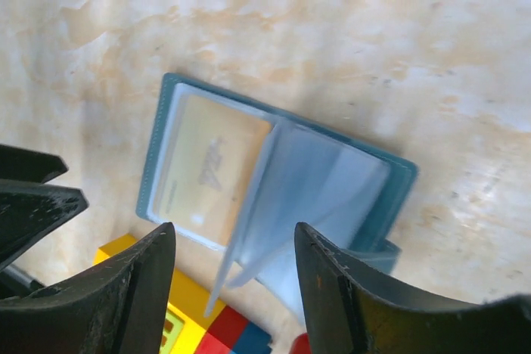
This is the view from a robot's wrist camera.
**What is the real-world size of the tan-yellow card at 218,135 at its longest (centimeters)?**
approx. 8.7 centimeters

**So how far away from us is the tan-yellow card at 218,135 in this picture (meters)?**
approx. 0.197 meters

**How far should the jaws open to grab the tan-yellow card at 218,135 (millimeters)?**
approx. 57 millimeters

